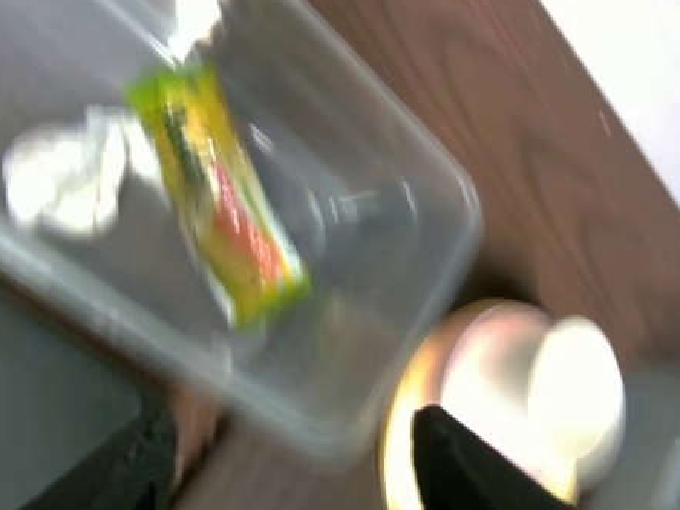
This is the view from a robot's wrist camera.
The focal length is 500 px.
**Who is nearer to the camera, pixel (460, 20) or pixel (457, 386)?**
pixel (457, 386)

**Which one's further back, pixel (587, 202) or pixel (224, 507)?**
pixel (587, 202)

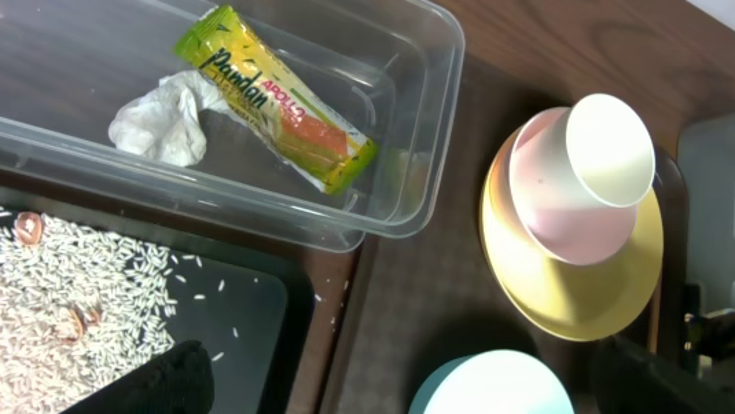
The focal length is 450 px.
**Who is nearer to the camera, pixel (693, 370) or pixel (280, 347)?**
pixel (280, 347)

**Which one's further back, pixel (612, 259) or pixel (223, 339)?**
pixel (612, 259)

